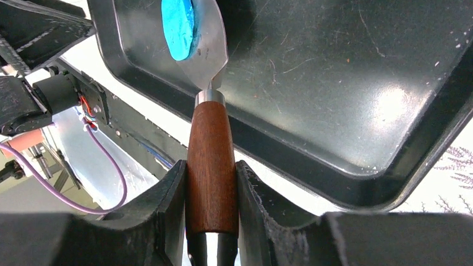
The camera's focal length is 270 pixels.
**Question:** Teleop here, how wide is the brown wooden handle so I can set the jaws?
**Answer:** ~0.022 m

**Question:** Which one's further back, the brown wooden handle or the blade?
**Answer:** the blade

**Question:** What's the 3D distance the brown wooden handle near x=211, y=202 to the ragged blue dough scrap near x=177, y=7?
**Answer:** ~0.163 m

